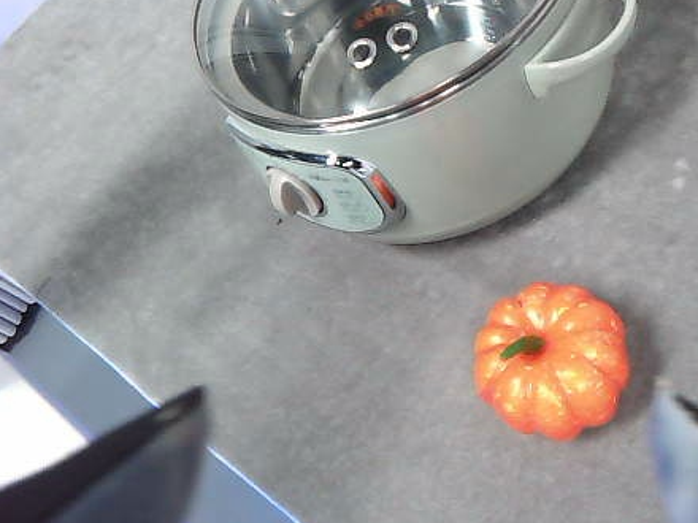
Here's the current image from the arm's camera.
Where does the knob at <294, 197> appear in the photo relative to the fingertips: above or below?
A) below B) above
B) above
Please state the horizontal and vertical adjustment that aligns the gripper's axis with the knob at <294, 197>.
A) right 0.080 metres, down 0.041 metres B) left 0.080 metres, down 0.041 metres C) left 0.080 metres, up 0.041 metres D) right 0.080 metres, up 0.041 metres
B) left 0.080 metres, down 0.041 metres
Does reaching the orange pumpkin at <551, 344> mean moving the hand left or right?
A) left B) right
B) right
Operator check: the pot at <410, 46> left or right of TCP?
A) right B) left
B) left
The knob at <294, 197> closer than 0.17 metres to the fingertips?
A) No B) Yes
A) No
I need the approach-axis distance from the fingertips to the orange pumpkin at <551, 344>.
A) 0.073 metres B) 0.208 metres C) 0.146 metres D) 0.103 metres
B) 0.208 metres
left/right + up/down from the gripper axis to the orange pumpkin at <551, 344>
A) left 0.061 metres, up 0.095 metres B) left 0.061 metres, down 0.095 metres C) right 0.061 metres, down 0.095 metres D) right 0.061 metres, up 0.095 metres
C) right 0.061 metres, down 0.095 metres
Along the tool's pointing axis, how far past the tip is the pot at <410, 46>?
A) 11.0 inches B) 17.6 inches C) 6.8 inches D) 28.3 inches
B) 17.6 inches
